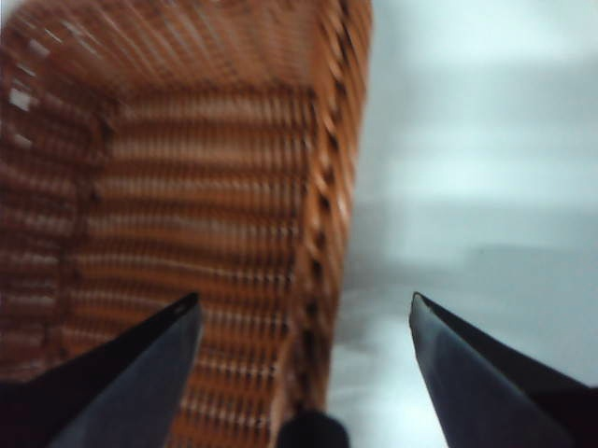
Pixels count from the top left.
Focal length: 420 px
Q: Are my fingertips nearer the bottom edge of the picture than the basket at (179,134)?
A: Yes.
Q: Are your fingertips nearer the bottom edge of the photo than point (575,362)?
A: No.
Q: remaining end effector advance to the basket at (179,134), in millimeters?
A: 117 millimeters along the approach axis.
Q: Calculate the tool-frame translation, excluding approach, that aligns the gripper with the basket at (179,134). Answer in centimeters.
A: Go 6.9 centimeters left and 3.4 centimeters up.
